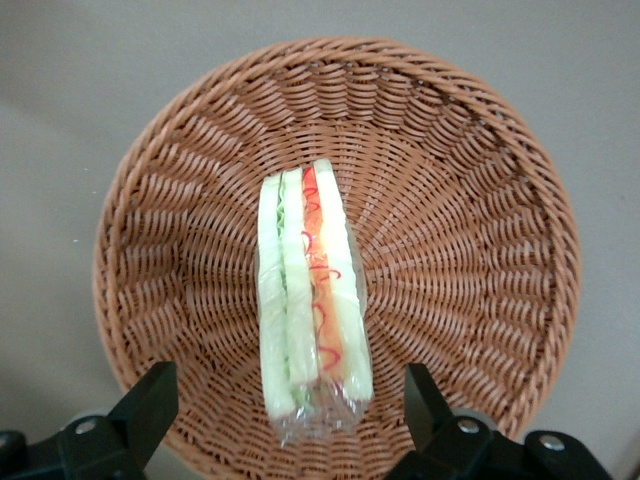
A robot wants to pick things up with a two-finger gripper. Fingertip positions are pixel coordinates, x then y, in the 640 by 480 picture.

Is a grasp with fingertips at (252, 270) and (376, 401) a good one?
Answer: No

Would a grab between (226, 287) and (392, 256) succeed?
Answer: Yes

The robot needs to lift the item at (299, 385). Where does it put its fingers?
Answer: [[236, 292], [383, 262]]

